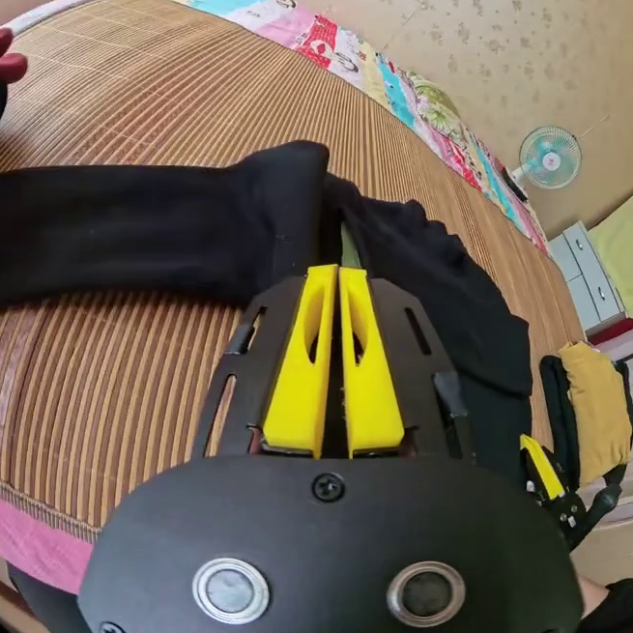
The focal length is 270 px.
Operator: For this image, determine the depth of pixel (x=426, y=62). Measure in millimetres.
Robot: 907 millimetres
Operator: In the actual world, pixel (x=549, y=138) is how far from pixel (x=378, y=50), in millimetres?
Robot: 1058 millimetres
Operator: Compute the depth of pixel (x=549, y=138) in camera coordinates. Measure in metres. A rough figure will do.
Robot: 0.91 metres
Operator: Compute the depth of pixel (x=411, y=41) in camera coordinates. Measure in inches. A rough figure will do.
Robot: 32 inches
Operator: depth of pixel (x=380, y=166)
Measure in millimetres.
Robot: 449 millimetres
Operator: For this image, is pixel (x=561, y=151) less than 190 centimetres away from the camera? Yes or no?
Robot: yes
